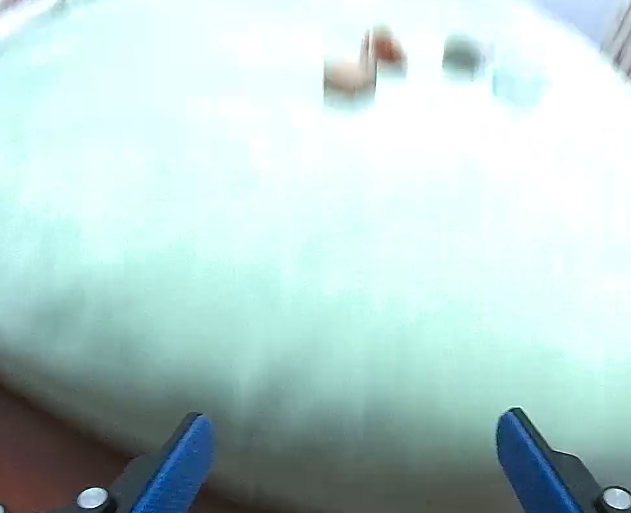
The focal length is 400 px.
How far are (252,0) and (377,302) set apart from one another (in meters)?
0.747

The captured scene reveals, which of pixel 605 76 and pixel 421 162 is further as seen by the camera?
pixel 605 76

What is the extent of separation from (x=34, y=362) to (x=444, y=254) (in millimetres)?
283

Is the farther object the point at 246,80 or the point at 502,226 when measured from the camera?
the point at 246,80

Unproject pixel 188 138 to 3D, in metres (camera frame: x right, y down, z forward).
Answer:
(-0.097, -0.092, 0.287)

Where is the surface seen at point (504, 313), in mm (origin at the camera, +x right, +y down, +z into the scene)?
(95, 27, 186)

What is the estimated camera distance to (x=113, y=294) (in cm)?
20.1

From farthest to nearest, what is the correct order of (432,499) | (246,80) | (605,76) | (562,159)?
1. (605,76)
2. (246,80)
3. (562,159)
4. (432,499)

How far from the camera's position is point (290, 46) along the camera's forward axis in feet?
1.501

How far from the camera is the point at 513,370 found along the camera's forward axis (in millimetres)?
168

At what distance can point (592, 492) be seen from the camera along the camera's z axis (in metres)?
0.062

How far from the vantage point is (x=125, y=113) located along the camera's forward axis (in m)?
0.326

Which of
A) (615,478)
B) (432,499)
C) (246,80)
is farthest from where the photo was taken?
(246,80)

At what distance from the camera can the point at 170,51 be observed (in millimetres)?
454

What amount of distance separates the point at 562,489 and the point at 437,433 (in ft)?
0.344

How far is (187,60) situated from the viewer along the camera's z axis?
0.422m

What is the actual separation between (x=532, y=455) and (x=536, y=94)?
0.477 m

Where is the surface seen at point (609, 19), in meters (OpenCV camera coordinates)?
(1.575, -1.440, 1.525)

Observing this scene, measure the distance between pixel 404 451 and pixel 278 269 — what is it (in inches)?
4.34

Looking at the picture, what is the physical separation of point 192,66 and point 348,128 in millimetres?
230

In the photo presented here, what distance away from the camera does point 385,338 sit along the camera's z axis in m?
0.180

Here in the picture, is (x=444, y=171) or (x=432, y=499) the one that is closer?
(x=432, y=499)

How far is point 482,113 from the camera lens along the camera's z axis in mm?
352
